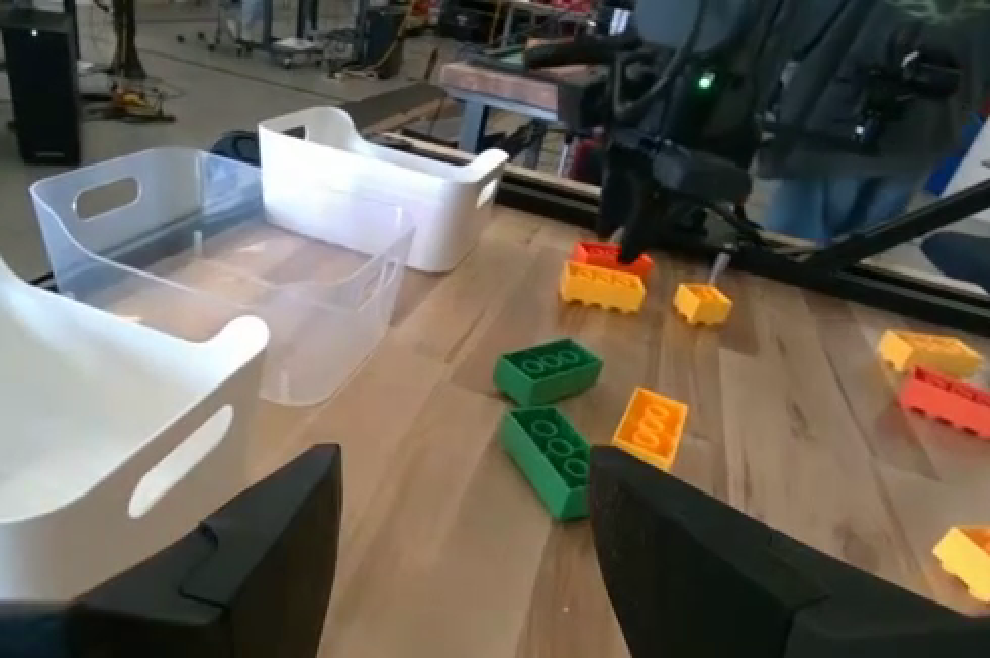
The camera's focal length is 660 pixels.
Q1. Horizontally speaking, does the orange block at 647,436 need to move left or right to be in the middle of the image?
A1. left

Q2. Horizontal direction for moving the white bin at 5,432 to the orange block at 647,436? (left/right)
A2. right

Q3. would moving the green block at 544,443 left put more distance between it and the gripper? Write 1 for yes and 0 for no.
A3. 0

